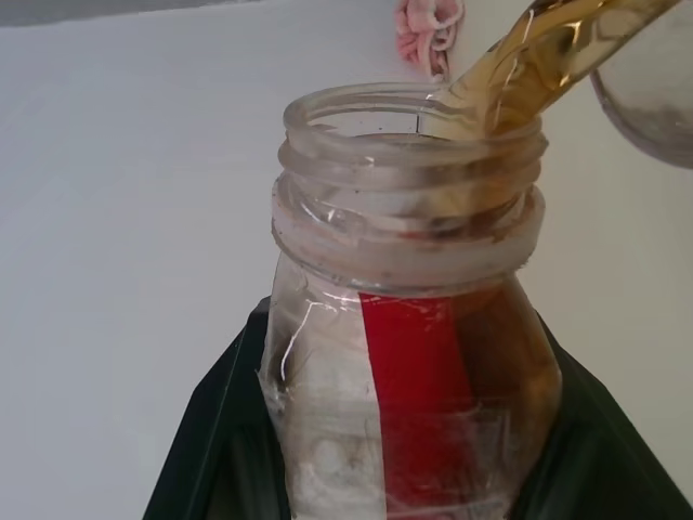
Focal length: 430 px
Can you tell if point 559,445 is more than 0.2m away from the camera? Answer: no
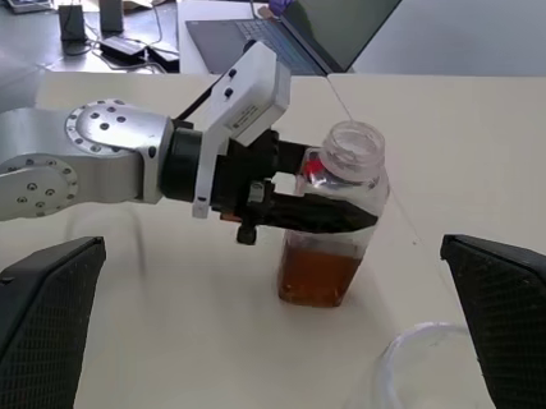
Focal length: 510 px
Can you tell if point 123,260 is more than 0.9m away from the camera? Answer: no
